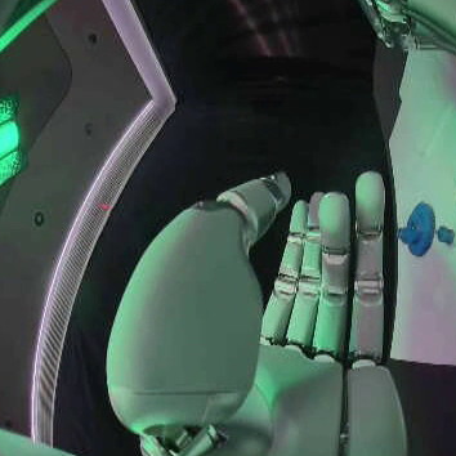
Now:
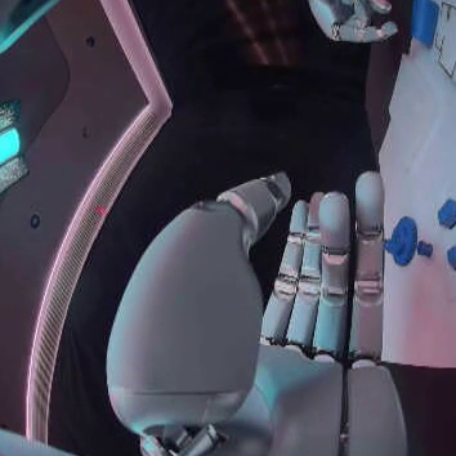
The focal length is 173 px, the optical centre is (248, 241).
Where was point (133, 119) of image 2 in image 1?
[136, 115]
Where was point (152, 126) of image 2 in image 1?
[155, 122]
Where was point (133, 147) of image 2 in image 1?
[136, 143]
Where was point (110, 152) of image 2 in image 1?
[113, 149]
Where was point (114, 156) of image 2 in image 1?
[117, 153]
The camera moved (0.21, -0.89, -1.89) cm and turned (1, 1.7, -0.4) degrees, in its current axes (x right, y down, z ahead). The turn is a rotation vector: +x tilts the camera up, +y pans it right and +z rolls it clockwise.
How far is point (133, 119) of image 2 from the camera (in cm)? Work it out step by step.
Same point in image 1: (136, 115)
Lens distortion: too large to triangulate
Depth ≈ 126.3 cm
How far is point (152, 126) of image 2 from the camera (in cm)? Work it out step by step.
Same point in image 1: (155, 122)
Lens distortion: too large to triangulate
Depth ≈ 142.5 cm
